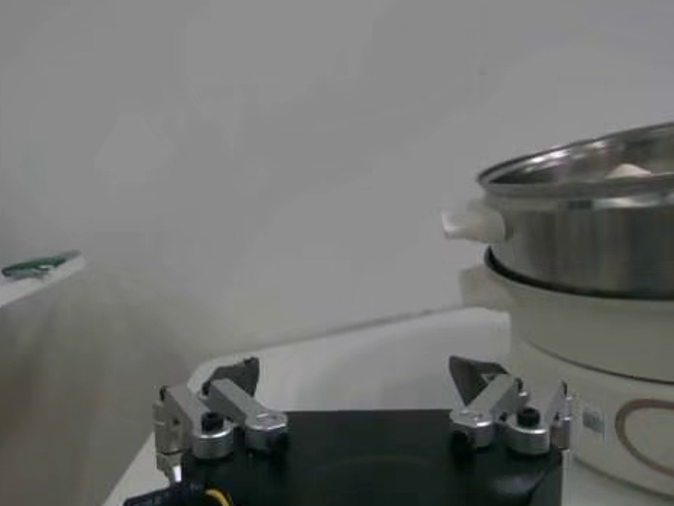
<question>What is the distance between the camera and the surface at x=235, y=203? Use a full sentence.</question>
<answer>From where the picture was taken, the surface at x=235, y=203 is about 689 millimetres away.</answer>
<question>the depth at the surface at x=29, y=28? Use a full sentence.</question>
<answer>The surface at x=29, y=28 sits 646 millimetres from the camera.</answer>
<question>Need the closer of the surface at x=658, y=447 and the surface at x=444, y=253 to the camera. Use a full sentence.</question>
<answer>In this photo, of the surface at x=658, y=447 and the surface at x=444, y=253, the one closer to the camera is the surface at x=658, y=447.</answer>
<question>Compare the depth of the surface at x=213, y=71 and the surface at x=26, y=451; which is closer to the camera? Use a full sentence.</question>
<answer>Checking the surface at x=213, y=71 against the surface at x=26, y=451, the one with less depth is the surface at x=213, y=71.</answer>
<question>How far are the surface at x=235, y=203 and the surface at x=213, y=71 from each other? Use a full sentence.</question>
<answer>The distance of the surface at x=235, y=203 from the surface at x=213, y=71 is about 183 millimetres.</answer>
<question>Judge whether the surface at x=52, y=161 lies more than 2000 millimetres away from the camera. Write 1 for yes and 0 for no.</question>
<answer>0</answer>
